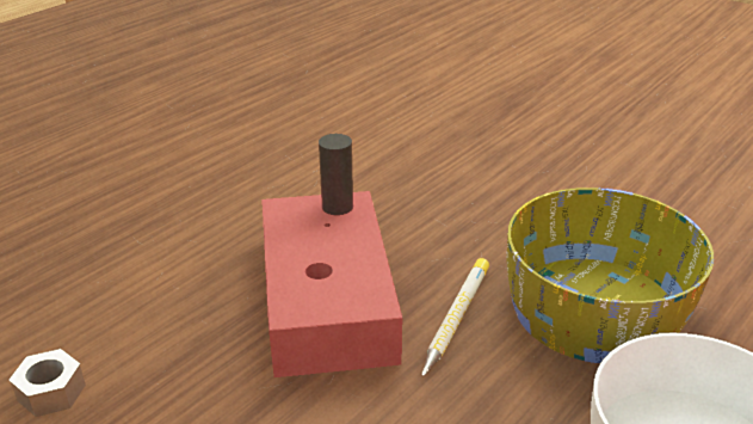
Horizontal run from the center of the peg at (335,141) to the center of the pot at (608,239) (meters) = 0.177 m
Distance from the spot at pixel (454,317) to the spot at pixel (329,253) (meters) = 0.086 m
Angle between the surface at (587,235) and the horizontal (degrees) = 78 deg
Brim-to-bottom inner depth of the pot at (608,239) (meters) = 0.051 m
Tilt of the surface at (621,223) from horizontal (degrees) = 82 deg
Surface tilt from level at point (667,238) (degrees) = 83 deg
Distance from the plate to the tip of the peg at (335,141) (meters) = 0.050 m
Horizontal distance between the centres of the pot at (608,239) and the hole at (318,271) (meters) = 0.174 m
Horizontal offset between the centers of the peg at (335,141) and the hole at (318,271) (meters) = 0.073 m
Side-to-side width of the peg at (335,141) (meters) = 0.022 m
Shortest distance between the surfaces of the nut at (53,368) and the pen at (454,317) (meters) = 0.193 m
